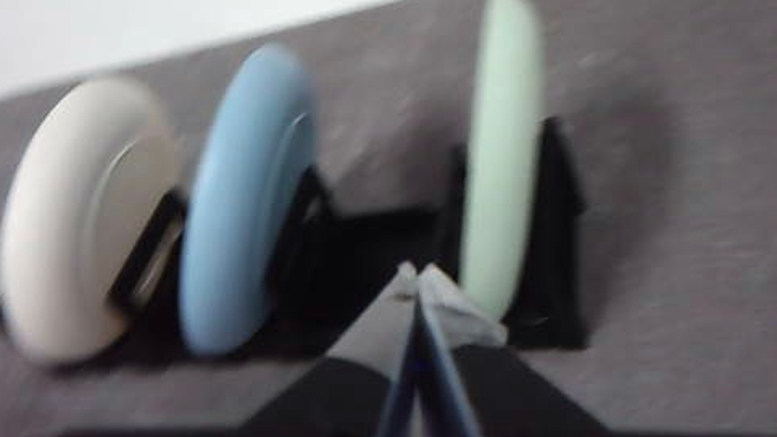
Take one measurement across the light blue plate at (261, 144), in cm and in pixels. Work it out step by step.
True size ≈ 18.4 cm
Edges: (200, 353), (289, 52)
Size in the image = √((289 - 200)² + (353 - 52)²) = 314 px
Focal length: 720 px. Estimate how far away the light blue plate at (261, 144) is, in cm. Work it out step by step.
Depth = focal length × true size / size in the image = 720 × 18.4 / 314 = 42.2 cm
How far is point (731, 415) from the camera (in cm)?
35.8
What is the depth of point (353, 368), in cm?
9.3
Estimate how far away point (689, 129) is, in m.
0.51
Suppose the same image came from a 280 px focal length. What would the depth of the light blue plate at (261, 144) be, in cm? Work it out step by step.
Depth = focal length × true size / size in the image = 280 × 18.4 / 314 = 16.4 cm
